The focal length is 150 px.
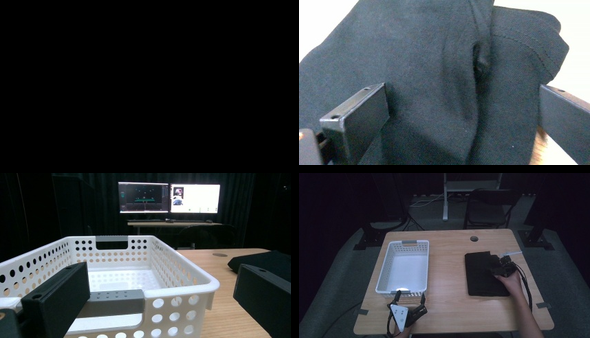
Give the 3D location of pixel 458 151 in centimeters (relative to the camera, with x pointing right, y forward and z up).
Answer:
(0.7, 7.3, -3.4)

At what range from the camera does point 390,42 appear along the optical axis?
3.90 inches

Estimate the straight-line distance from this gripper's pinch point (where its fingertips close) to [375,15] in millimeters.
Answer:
85

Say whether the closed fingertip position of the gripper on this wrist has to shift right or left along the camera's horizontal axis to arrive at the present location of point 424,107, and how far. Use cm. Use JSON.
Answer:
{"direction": "left", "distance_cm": 1.9}

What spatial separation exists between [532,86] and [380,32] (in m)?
0.103

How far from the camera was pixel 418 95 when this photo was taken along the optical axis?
85mm

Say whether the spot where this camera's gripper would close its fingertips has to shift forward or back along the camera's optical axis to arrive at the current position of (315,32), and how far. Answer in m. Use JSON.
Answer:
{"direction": "forward", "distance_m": 0.070}

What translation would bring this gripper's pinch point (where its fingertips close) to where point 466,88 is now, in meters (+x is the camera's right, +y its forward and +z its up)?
(0.003, -0.031, 0.003)

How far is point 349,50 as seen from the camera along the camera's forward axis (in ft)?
0.341

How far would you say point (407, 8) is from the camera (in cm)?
10.7

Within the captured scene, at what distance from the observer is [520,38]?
87 mm

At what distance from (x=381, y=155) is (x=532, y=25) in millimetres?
113

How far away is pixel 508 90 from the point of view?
0.270ft

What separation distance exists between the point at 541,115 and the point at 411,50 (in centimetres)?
8.4

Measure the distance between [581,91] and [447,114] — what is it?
92 millimetres

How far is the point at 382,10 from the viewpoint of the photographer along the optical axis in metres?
0.115

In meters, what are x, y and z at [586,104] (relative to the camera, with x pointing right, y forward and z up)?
(0.060, 0.063, -0.009)

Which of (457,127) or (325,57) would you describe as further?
(325,57)

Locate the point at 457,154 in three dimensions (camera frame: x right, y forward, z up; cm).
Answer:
(0.7, 7.3, -3.5)

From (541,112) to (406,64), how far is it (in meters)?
0.081

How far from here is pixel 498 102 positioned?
0.081m

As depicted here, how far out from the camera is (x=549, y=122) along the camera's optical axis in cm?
7.6

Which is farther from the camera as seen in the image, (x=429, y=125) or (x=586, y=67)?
(x=586, y=67)

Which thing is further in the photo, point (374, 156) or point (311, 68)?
point (311, 68)

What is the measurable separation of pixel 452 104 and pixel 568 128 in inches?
2.14
